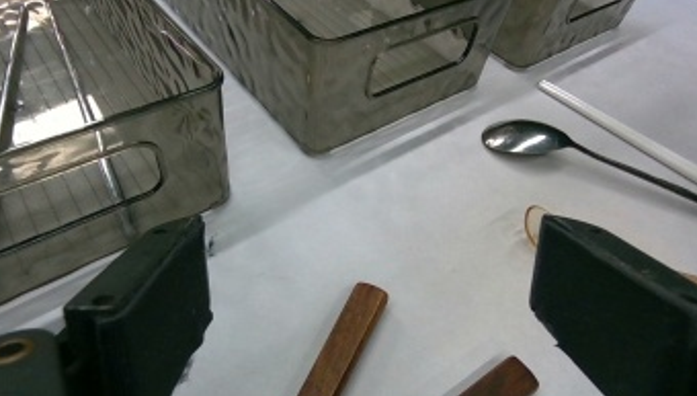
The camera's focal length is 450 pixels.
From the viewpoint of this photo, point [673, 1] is 45.4 cm away.
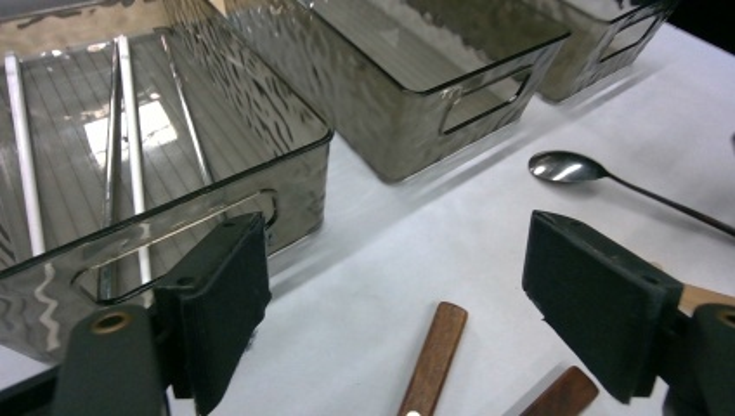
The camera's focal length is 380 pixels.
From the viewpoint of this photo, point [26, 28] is 28.1 cm away.
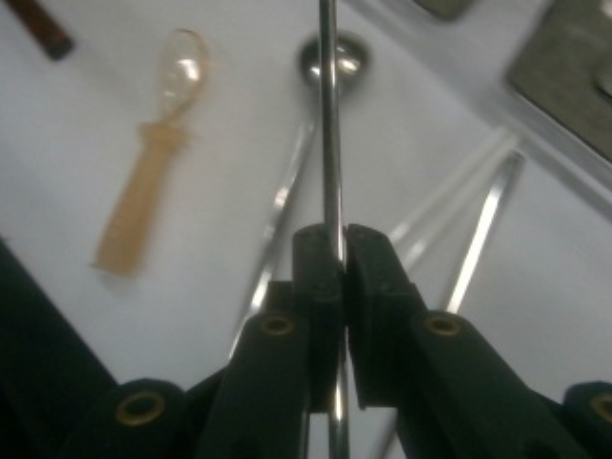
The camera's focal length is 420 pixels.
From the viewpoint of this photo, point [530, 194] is 20.0 cm away.
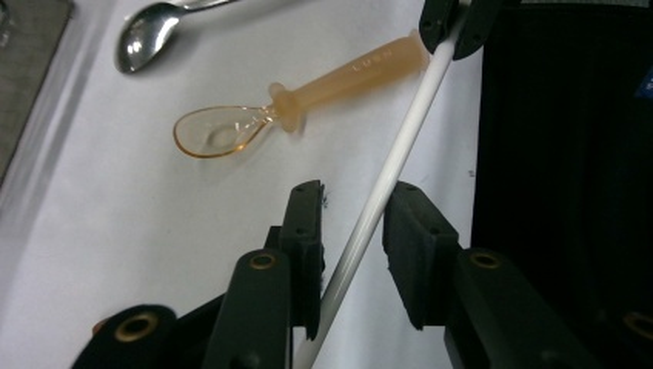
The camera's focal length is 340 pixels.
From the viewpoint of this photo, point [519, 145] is 20.1 cm away.
